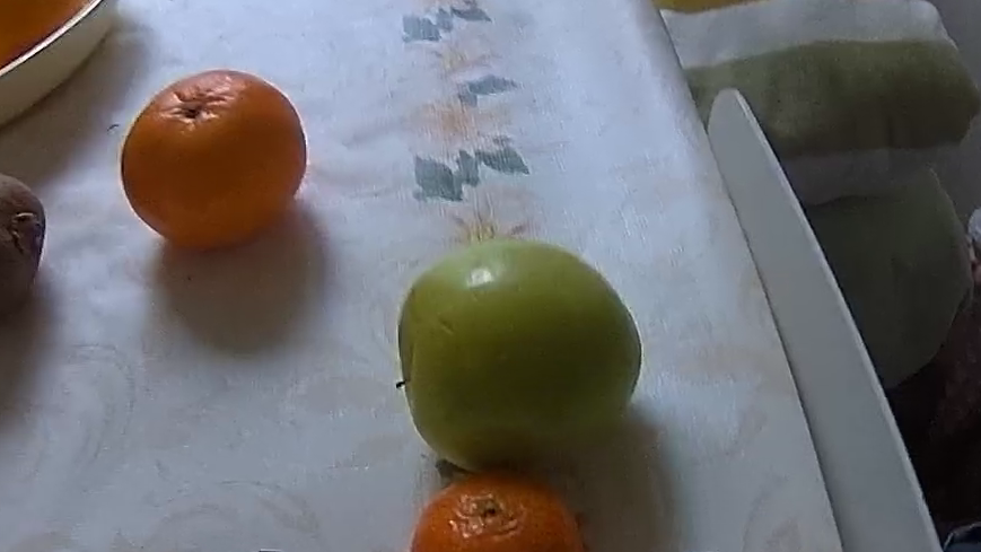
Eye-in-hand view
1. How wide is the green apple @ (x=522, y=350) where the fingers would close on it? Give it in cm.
My estimate is 5.0 centimeters.
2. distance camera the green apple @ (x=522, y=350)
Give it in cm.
About 16.8 centimeters.
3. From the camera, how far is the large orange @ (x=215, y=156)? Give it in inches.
8.7 inches or so.
